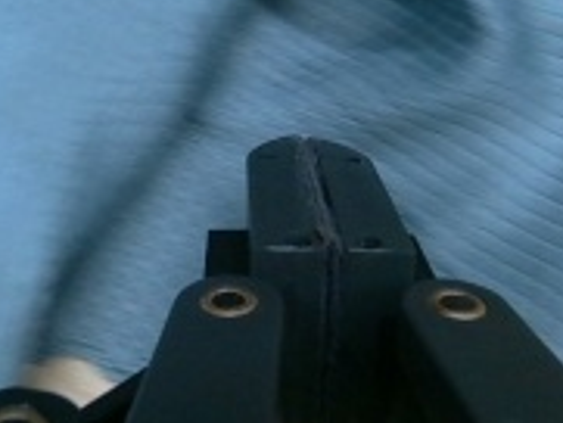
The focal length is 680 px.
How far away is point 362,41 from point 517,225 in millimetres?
35

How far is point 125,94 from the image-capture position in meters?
0.095

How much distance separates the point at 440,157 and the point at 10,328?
64 mm

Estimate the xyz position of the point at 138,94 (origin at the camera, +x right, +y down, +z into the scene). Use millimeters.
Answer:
(-20, -17, 95)

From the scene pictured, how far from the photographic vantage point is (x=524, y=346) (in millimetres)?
66

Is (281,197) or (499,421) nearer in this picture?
(499,421)

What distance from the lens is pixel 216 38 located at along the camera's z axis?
0.099m

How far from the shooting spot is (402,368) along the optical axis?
0.072m

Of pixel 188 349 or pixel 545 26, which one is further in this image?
pixel 545 26

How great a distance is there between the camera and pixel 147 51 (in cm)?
9.6

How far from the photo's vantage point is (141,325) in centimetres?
9.2

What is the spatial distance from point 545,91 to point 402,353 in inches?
1.99

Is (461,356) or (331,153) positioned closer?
(461,356)

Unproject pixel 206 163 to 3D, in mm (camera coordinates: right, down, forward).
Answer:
(-11, -7, 98)

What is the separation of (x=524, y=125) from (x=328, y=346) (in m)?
0.045

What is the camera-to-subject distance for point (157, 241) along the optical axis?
9.5 cm

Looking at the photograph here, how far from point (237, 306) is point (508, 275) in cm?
4.4

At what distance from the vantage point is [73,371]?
0.293 ft

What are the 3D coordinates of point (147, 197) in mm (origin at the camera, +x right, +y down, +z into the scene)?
(-19, -2, 96)

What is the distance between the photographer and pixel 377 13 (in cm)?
10.4
